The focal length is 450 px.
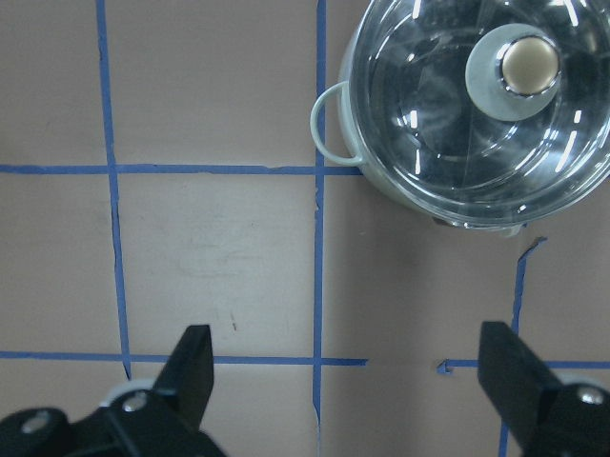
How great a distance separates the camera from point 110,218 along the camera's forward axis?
51.9 cm

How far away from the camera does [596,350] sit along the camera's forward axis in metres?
0.539

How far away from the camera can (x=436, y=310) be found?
1.749 feet

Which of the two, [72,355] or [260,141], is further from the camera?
[72,355]

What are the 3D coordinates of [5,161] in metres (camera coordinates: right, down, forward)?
(-0.352, -0.075, 0.508)

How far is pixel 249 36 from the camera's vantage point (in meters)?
0.483

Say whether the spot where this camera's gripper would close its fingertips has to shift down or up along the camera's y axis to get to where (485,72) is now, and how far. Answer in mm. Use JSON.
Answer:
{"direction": "up", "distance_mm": 148}

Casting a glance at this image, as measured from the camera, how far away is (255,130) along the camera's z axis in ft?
1.641

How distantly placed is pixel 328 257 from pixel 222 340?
166mm

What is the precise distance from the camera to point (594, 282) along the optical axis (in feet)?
1.721

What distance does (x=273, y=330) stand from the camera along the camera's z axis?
541 mm

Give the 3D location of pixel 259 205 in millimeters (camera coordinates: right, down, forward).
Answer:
(-61, -25, 515)

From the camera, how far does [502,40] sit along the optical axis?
310 mm

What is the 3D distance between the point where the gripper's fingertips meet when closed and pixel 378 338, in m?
0.399

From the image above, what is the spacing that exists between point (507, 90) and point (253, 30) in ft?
0.949

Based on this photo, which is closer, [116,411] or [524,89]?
[116,411]

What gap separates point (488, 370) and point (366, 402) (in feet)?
1.483

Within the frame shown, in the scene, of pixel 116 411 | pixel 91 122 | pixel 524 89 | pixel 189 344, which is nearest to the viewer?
pixel 116 411

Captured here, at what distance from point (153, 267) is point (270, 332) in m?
0.159

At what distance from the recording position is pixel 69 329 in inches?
21.44

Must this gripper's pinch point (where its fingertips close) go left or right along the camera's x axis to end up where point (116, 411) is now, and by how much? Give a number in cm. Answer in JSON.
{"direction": "left", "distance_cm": 5.3}

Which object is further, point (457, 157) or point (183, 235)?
point (183, 235)

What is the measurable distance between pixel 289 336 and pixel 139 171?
0.261 metres

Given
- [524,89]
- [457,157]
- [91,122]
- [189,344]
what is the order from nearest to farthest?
[189,344] → [524,89] → [457,157] → [91,122]

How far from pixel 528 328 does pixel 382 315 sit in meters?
0.176

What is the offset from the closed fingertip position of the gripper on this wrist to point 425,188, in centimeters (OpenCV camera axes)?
(8.5, -7.2, 22.2)

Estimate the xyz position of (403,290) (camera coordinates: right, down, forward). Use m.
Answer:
(0.108, 0.076, 0.530)
